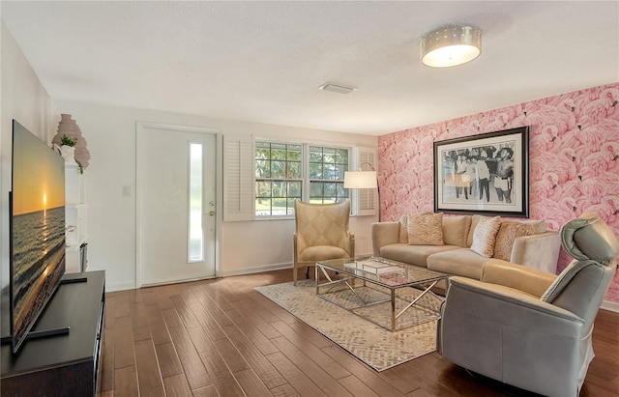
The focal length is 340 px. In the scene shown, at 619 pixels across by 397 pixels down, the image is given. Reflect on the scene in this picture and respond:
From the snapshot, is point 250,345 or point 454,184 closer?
point 250,345

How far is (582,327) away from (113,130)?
443 cm

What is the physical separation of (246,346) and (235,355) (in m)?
0.15

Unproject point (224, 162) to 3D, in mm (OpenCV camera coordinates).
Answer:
(-1130, -478, 4492)

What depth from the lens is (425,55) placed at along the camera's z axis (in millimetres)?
2223

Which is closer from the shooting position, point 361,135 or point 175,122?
point 175,122

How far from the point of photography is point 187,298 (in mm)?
3600

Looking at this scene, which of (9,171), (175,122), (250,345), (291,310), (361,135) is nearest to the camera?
(9,171)

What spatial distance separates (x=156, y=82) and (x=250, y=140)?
174 cm

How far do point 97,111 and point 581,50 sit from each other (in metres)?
4.52

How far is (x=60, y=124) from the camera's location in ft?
10.4

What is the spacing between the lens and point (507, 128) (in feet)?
13.0

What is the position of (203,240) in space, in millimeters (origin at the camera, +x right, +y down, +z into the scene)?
(-1408, 553, 4473)

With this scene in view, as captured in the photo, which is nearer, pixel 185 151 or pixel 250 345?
pixel 250 345

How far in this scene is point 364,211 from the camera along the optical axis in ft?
18.7

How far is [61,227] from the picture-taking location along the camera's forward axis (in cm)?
222

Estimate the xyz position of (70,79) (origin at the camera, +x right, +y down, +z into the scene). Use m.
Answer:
(-2.12, -1.05, 2.98)

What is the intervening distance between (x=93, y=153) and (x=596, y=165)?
17.1ft

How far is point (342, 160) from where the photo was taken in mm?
5691

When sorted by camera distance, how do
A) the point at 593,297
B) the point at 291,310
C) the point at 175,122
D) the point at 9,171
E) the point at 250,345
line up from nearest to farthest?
the point at 593,297 < the point at 9,171 < the point at 250,345 < the point at 291,310 < the point at 175,122

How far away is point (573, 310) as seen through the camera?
1.69 metres

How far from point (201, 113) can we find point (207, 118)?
178 mm

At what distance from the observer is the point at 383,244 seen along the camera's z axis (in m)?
4.45
